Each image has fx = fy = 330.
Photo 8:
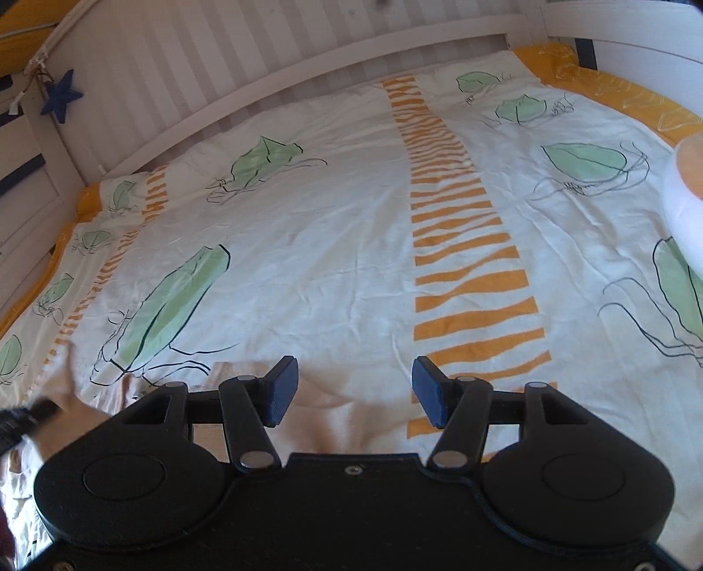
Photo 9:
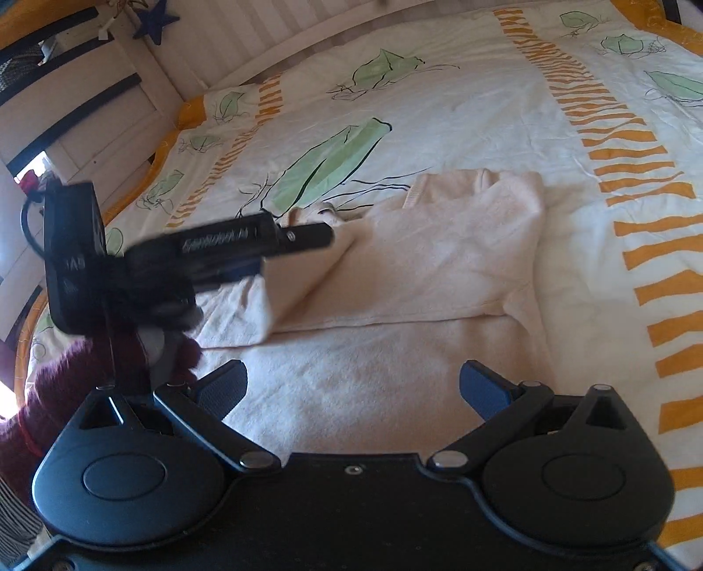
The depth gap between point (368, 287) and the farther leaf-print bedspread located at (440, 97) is 9in.
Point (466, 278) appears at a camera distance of 8in.
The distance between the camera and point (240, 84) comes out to 42in.
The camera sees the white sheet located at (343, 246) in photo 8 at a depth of 15in.
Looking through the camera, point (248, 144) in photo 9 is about 32in away.
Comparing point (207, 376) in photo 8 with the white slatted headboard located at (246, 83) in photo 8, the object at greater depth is the white slatted headboard located at (246, 83) in photo 8.
